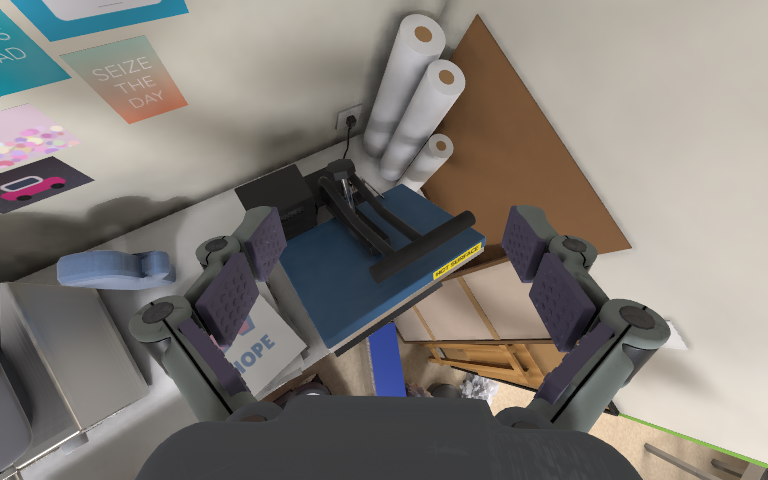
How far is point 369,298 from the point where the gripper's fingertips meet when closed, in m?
0.41

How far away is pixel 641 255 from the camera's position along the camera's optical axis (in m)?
0.59

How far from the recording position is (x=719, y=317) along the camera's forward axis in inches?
20.70

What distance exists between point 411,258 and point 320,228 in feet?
1.00

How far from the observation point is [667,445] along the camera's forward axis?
1.94m

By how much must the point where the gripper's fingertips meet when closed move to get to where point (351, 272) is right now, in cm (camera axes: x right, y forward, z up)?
(-7.0, 45.2, -7.3)

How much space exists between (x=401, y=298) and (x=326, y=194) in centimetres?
33.0

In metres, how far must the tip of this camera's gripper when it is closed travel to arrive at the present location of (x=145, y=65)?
0.54

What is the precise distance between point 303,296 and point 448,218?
0.36 m

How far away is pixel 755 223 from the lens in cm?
42.9

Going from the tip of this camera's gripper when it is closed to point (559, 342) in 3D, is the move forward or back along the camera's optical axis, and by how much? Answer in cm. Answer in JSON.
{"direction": "back", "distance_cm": 4.5}

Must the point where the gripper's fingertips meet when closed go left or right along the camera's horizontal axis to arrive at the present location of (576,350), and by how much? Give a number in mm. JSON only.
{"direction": "right", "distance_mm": 44}

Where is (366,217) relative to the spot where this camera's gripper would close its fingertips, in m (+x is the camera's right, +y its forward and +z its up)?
(-0.045, 0.534, 0.045)

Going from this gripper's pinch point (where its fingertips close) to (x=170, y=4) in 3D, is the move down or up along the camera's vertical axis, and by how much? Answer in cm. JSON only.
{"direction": "up", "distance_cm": 30.6}

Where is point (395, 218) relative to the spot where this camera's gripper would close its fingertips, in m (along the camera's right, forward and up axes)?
(0.019, 0.438, 0.036)

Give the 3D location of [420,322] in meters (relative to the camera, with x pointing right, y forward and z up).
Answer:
(0.178, 1.414, -0.401)

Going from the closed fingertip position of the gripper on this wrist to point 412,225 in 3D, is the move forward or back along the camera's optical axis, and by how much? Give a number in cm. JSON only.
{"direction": "forward", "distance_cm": 53.0}

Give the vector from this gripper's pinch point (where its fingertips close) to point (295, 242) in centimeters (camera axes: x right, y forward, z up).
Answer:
(-21.4, 55.0, -1.3)

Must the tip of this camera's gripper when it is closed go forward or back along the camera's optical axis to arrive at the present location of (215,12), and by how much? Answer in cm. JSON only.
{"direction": "forward", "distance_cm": 28.7}

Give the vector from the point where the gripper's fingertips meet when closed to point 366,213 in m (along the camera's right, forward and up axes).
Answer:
(-0.048, 0.591, 0.059)
